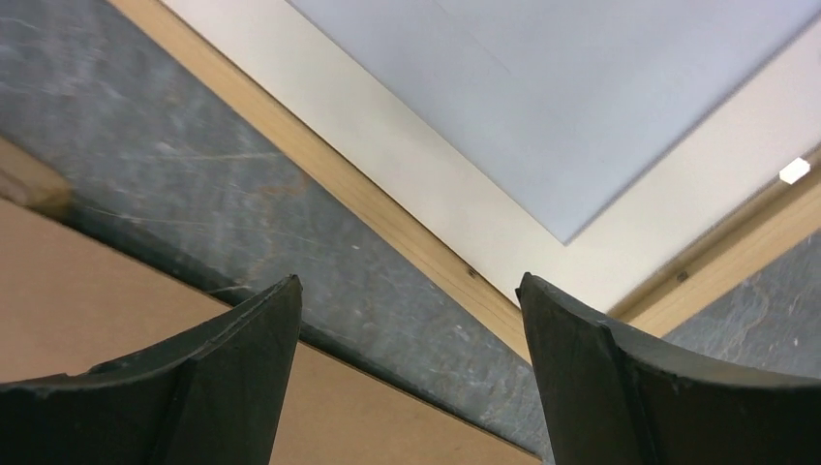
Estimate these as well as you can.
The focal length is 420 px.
### Please say if the white strip at (762, 130) is on the left or right of the tool.
right

### How much approach distance remains between the fingertips and the white strip at (762, 130)?
0.057 metres

